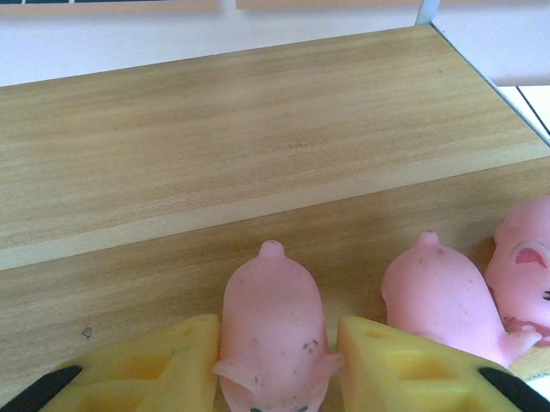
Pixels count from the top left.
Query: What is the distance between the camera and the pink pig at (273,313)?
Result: 83 mm
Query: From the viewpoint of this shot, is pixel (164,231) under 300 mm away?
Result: yep
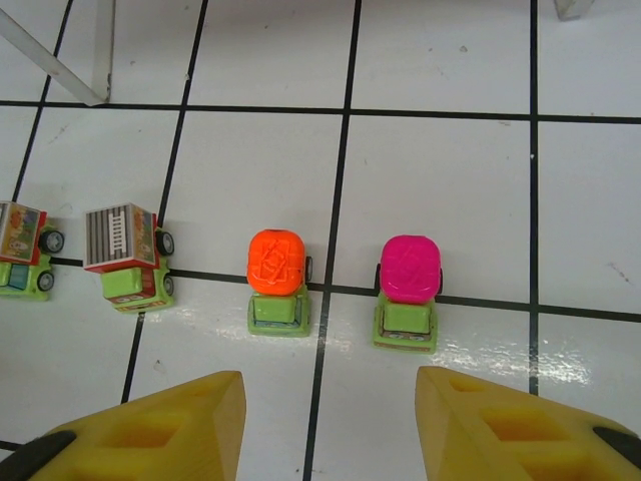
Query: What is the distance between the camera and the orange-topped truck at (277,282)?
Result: 172 mm
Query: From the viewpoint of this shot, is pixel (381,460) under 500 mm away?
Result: yep
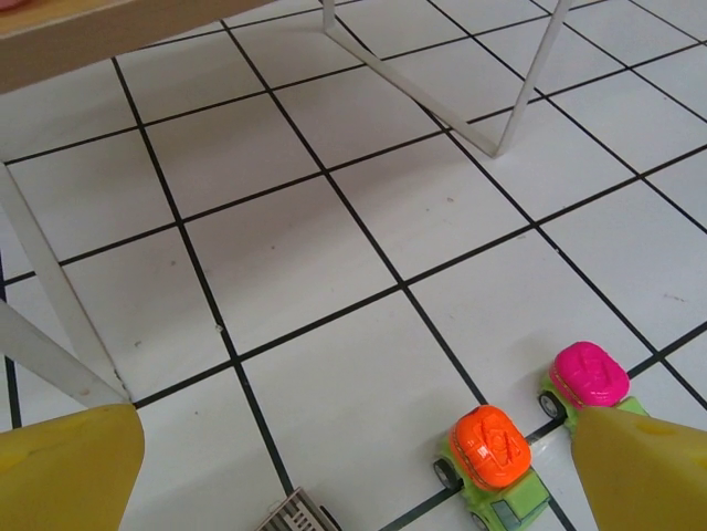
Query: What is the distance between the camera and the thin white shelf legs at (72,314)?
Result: 230 mm
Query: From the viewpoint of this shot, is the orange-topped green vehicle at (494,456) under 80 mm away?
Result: nope
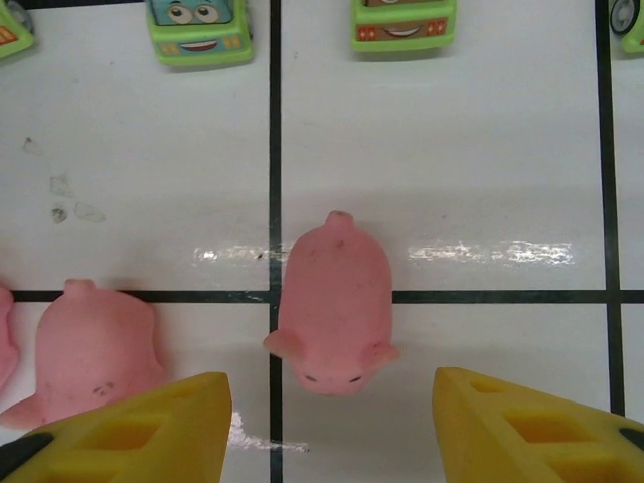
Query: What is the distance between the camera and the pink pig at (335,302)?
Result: 100 mm
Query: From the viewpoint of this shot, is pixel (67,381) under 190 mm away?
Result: yep
